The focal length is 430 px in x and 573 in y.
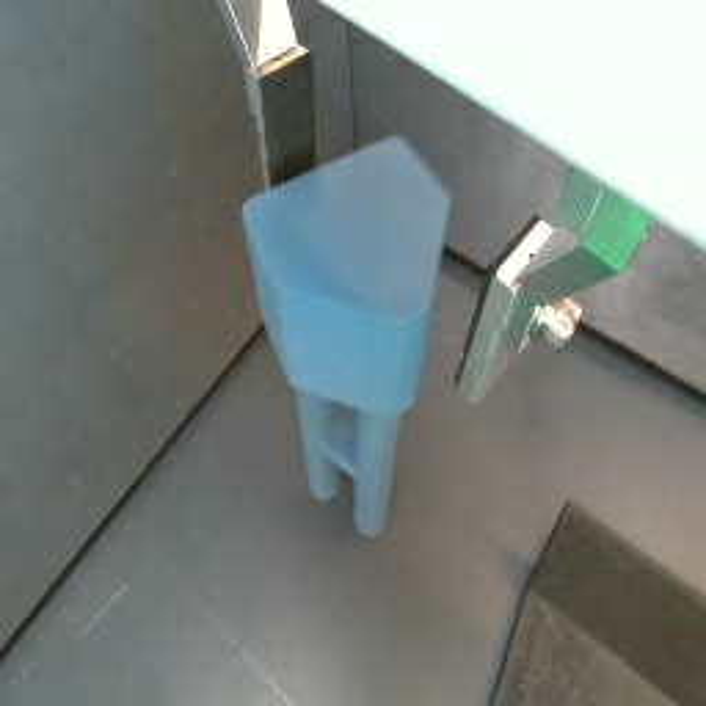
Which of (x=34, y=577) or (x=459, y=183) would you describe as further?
(x=459, y=183)

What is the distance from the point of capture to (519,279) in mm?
100

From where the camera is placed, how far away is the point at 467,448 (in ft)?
0.881

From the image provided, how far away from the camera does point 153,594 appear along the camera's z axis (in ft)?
0.758

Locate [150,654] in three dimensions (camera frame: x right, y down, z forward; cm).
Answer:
(-9.9, 11.4, 21.8)

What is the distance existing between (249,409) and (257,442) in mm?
20

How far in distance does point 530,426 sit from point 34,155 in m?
0.308

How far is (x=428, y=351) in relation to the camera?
302 mm

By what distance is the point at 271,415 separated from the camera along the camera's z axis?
28.1 cm

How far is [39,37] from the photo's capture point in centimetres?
22.9

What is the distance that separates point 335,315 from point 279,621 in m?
0.152

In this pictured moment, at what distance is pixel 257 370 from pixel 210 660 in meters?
0.134

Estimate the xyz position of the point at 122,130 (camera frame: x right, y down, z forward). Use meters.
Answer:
(-0.131, -0.100, 0.252)

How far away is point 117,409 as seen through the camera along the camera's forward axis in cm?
24.6

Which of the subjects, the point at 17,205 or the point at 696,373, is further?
the point at 696,373

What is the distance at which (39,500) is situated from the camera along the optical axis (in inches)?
8.77

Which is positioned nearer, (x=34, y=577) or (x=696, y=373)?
(x=34, y=577)

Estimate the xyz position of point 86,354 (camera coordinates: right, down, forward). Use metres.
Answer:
(-0.143, -0.001, 0.238)

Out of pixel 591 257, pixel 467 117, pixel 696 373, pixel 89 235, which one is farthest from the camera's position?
pixel 467 117

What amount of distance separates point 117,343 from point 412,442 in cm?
18.1

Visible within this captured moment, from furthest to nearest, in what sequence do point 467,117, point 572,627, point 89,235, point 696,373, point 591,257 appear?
point 467,117 → point 696,373 → point 89,235 → point 572,627 → point 591,257

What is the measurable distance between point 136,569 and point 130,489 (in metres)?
0.037

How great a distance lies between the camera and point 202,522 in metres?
0.249
